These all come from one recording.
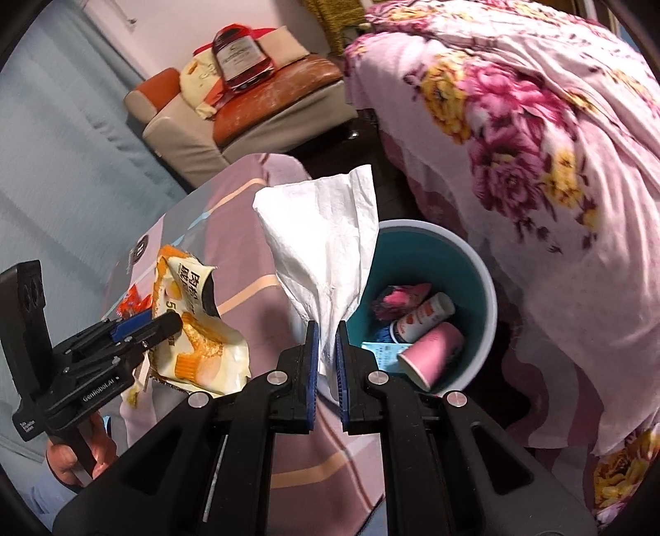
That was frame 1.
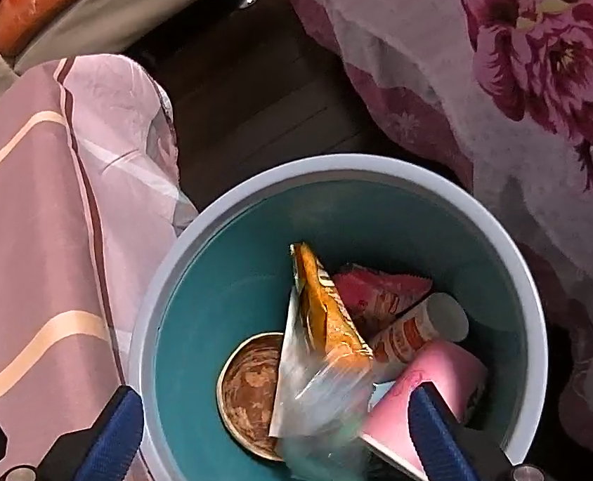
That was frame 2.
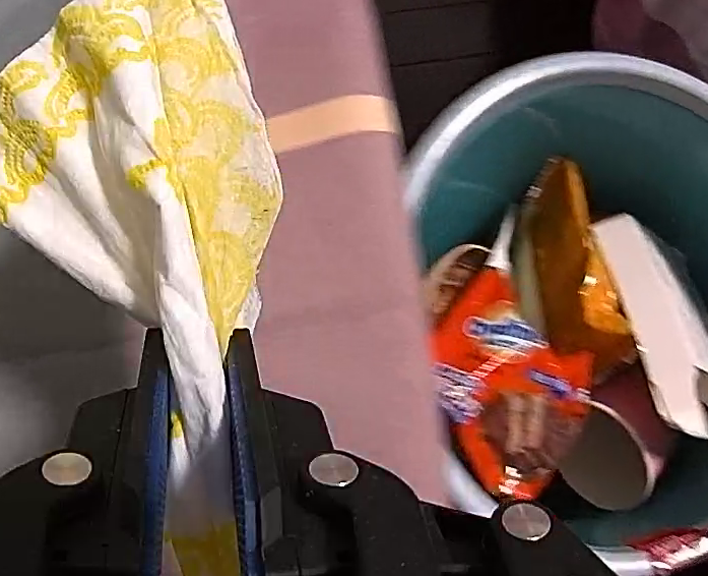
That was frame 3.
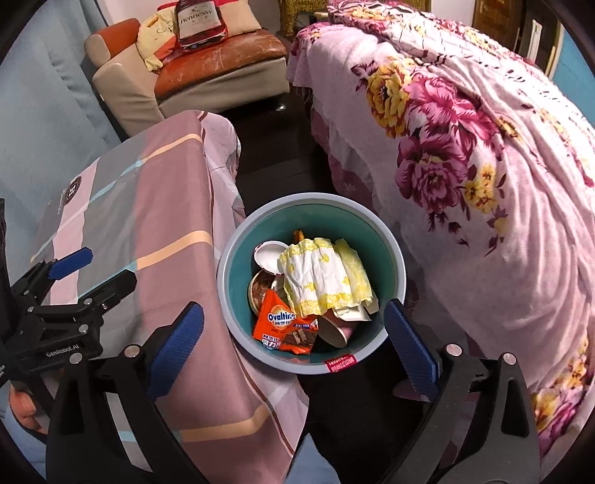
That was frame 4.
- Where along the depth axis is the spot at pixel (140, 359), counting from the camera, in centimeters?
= 6.0
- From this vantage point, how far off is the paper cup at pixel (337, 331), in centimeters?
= 29.5
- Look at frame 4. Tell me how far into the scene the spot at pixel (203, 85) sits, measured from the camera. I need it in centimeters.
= 80.0
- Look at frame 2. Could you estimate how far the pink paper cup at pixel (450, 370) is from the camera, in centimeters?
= 25.6
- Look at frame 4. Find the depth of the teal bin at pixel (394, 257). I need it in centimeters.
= 26.4
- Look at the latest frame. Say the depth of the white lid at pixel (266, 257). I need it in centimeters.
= 36.2
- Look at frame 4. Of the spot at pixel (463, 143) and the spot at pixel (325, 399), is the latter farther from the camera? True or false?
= True
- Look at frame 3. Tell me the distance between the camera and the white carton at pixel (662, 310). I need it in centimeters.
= 28.9
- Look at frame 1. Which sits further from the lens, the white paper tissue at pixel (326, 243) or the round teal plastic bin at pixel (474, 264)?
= round teal plastic bin
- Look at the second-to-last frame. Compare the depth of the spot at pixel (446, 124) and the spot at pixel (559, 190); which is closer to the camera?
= spot at pixel (446, 124)
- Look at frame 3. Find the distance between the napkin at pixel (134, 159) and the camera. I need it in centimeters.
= 10.4
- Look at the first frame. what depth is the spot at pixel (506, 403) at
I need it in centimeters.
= 37.9
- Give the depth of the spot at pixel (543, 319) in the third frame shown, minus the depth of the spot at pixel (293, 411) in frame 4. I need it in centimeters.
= 7.9
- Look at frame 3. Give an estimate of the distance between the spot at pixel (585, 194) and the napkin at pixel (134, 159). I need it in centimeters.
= 31.9
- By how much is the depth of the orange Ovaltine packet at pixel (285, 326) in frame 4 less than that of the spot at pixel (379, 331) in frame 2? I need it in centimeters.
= 7.6
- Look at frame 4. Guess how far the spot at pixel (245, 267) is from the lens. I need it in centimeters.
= 33.8
